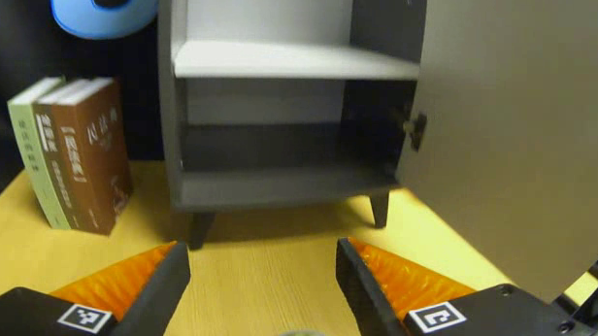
<question>What is the depth value of the wooden table near x=235, y=302?
A) 39.4 cm
B) 66.8 cm</question>
<answer>A</answer>
<question>what is the distance from camera to the surface at x=383, y=6 minus the distance to the surface at x=433, y=72
A) 10.4 cm
B) 6.7 cm
C) 4.4 cm
D) 15.9 cm</question>
<answer>A</answer>
<question>What's the distance to the surface at x=299, y=114 from the camera position?
A) 66.7 cm
B) 122.2 cm
C) 36.4 cm</question>
<answer>A</answer>
